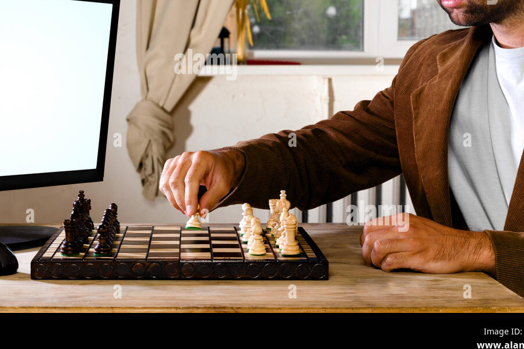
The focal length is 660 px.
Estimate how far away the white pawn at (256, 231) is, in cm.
117.5
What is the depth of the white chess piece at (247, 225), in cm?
124.7
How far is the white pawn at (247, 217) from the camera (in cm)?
127.1
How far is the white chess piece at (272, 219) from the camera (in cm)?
130.3
